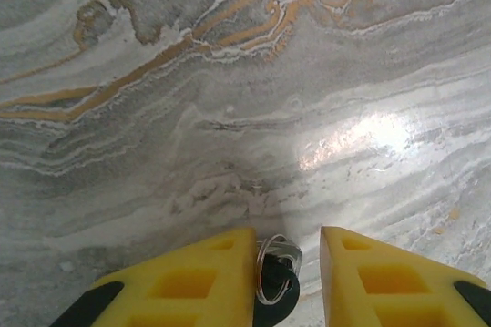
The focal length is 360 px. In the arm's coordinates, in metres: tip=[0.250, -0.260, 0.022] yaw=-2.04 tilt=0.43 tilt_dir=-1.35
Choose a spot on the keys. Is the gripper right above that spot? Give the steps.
Keys: at (276, 291)
Where the gripper would land: (284, 243)
Error right in the picture ≈ -0.004 m
Error up in the picture ≈ -0.009 m
Picture right, in the arm's axes = (cos(yaw), sin(yaw)) = (cos(-2.04), sin(-2.04)) = (-0.452, -0.892)
Picture up, in the arm's axes = (-sin(yaw), cos(yaw)) = (0.892, -0.452)
Move = error right * picture right + error up * picture up = -0.004 * (-0.452, -0.892) + (-0.009) * (0.892, -0.452) = (-0.006, 0.008) m
Target = tip + move = (0.250, -0.260) + (-0.006, 0.008) = (0.244, -0.252) m
Length of the move = sqrt((-0.006)^2 + 0.008^2) = 0.010 m
Lined up (within 0.02 m)? 0.010 < 0.02, so yes
